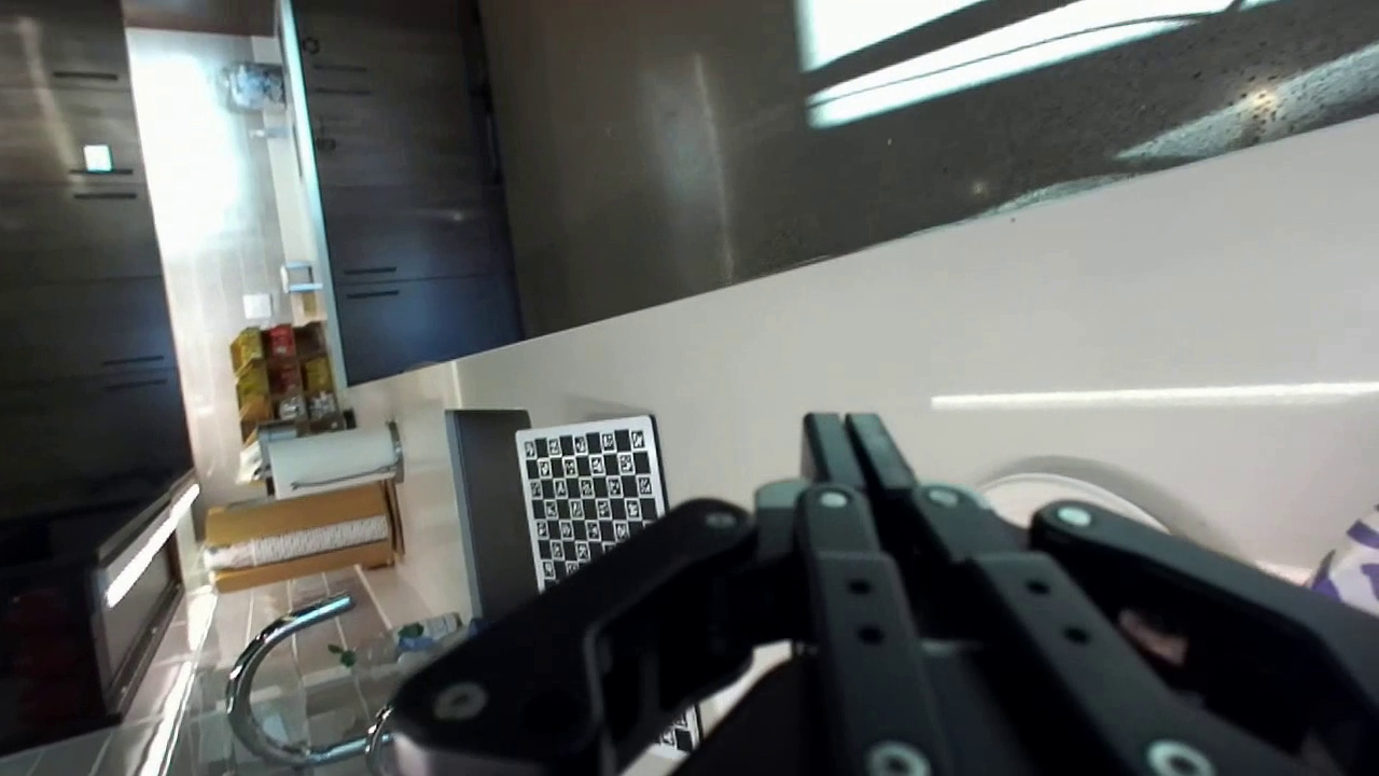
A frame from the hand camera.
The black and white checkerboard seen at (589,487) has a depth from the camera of 72.7 cm.
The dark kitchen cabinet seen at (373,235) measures 30.3 cm across.
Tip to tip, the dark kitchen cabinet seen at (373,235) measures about 58.9 cm.
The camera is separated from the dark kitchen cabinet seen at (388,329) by 266.1 cm.
